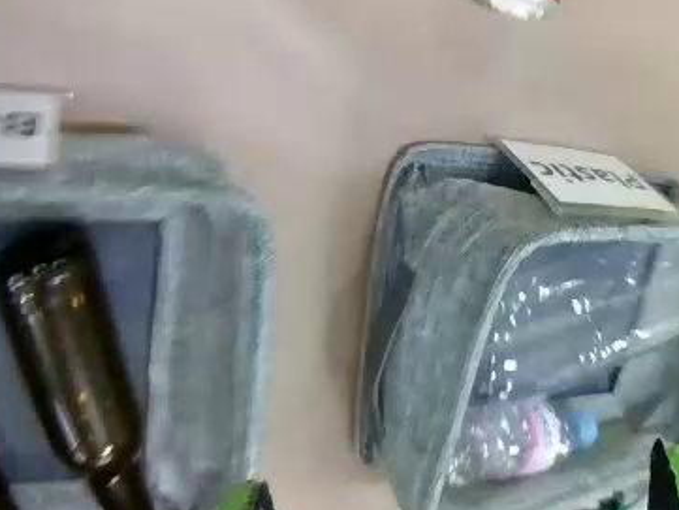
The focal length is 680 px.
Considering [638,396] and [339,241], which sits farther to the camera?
[638,396]

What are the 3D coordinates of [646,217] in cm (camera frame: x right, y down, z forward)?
(18.7, -2.5, 39.0)

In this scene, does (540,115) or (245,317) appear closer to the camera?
(245,317)

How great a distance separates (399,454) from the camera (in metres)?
0.38

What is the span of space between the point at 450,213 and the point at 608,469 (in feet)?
0.90

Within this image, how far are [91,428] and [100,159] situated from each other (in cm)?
13.1

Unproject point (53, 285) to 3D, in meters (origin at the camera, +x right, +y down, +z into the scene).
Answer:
(-0.130, 0.012, 0.292)

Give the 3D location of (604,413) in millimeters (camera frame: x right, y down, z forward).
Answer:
(224, 134, 539)

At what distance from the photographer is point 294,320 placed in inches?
16.02

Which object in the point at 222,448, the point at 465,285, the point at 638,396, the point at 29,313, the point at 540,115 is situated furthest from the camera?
the point at 638,396

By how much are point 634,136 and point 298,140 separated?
10.40 inches

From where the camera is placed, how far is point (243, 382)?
33.0 cm

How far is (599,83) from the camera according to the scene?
1.458 ft

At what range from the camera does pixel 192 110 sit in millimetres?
343

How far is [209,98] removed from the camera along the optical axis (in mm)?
345

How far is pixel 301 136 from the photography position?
37.3 cm

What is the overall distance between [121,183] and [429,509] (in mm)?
240

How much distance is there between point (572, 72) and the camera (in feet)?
1.42

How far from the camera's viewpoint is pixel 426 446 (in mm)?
359

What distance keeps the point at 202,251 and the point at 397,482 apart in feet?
0.58

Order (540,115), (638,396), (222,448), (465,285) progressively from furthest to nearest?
(638,396) > (540,115) > (222,448) > (465,285)

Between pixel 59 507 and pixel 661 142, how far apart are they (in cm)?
49.9

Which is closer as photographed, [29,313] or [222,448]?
[29,313]
